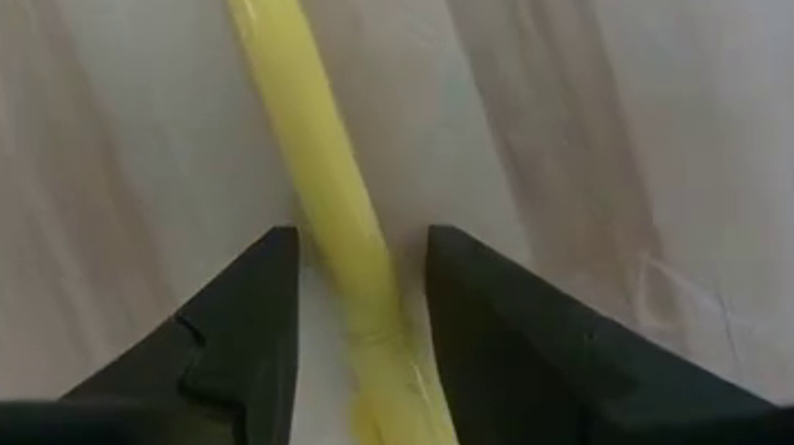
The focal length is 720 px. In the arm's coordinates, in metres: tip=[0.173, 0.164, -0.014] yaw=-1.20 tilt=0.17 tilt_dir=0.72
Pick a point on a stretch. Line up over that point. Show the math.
Stretch: at (349, 261)
Where the gripper would land: (363, 255)
Error right in the picture ≈ -0.002 m
Error up in the picture ≈ 0.001 m
Picture right, in the arm's axes = (cos(yaw), sin(yaw)) = (cos(-1.20), sin(-1.20)) = (0.362, -0.932)
Picture up, in the arm's axes = (-sin(yaw), cos(yaw)) = (0.932, 0.362)
Move = error right * picture right + error up * picture up = -0.002 * (0.362, -0.932) + 0.001 * (0.932, 0.362) = (0.000, 0.002) m
Target = tip + move = (0.173, 0.164) + (0.000, 0.002) = (0.173, 0.166) m
Distance to move = sqrt(0.000^2 + 0.002^2) = 0.002 m
Lined up before the move (within 0.02 m)? 0.002 < 0.02, so yes
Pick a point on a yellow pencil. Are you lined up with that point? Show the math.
Yellow pencil: at (274, 20)
Where the gripper would land: (363, 255)
Error right in the picture ≈ -0.014 m
Error up in the picture ≈ 0.036 m
Picture right, in the arm's axes = (cos(yaw), sin(yaw)) = (cos(-1.20), sin(-1.20)) = (0.362, -0.932)
Picture up, in the arm's axes = (-sin(yaw), cos(yaw)) = (0.932, 0.362)
Move = error right * picture right + error up * picture up = -0.014 * (0.362, -0.932) + 0.036 * (0.932, 0.362) = (0.028, 0.026) m
Target = tip + move = (0.173, 0.164) + (0.028, 0.026) = (0.201, 0.190) m
Distance to move = sqrt(0.028^2 + 0.026^2) = 0.038 m
Lined up (within 0.02 m)? 0.038 >= 0.02, so no
